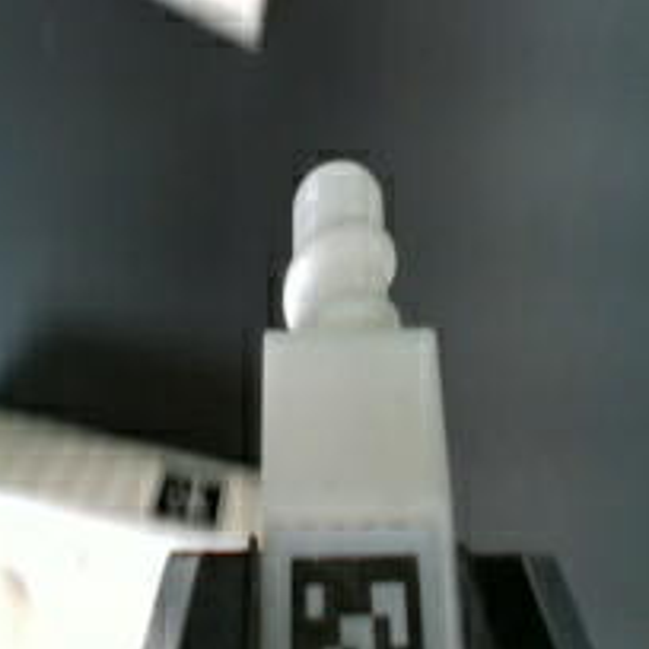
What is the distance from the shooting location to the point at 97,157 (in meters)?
0.170

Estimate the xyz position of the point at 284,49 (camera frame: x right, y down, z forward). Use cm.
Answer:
(-1.3, -5.2, 16.8)

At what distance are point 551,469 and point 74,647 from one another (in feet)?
0.640

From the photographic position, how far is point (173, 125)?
17.0 centimetres

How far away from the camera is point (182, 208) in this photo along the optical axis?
17.5 cm

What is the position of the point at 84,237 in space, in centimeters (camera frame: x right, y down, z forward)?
(-8.3, -1.7, 17.4)

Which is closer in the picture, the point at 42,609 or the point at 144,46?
the point at 144,46

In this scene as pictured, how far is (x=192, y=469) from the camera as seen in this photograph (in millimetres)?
183

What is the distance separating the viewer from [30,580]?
192mm

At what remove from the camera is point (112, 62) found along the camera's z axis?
16.5 cm

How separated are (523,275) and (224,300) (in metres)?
0.111

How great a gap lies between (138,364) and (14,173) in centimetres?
5.3

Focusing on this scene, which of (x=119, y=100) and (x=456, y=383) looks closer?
(x=119, y=100)

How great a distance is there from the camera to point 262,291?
0.595 ft

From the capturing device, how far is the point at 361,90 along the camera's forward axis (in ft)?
0.565

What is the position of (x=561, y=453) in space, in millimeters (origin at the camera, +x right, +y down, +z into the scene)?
(95, 29, 202)

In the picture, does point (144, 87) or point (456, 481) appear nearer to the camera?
point (144, 87)

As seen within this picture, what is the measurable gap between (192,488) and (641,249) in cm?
17.2

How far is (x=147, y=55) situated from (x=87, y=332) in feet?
0.195

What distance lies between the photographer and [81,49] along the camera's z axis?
0.164m
